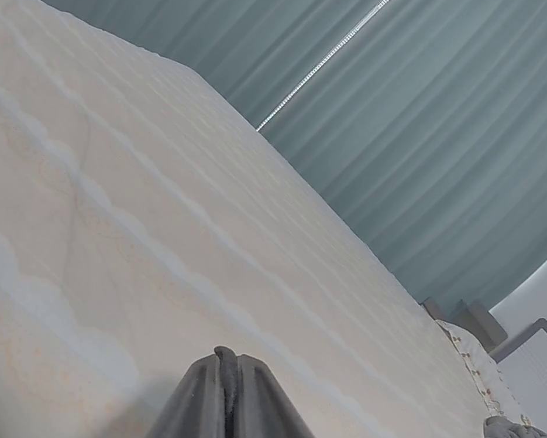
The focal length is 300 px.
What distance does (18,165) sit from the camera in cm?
11.3

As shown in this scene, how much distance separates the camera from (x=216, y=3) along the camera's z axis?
1.143 meters

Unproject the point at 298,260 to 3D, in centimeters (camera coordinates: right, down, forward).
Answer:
(3.0, 4.8, 35.5)

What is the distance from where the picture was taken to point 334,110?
4.248 feet

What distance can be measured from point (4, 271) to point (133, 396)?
0.063 m

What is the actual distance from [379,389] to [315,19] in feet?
4.465

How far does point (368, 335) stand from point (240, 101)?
3.801 feet

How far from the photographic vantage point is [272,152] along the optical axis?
37.11 inches

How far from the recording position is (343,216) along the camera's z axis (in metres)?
1.455

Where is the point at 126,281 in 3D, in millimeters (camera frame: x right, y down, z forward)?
(-66, 30, 126)

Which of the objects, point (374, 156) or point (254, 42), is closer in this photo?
point (254, 42)

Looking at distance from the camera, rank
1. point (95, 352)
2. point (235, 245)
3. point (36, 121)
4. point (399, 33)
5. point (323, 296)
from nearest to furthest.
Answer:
point (95, 352) < point (36, 121) < point (235, 245) < point (323, 296) < point (399, 33)

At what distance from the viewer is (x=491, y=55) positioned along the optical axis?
46.53 inches

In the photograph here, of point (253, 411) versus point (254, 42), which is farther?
point (254, 42)

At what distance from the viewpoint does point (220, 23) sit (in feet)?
3.847

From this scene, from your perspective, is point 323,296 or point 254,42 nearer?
point 323,296

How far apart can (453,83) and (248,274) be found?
1480mm

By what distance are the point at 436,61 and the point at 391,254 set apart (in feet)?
3.109

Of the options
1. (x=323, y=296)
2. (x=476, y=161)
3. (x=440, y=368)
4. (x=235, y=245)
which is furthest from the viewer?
(x=476, y=161)

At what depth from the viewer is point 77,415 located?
69mm

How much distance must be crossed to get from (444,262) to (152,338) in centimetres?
175.4

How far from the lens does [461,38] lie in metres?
1.167

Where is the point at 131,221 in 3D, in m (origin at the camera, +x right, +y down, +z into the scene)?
(-0.081, 0.002, 0.161)
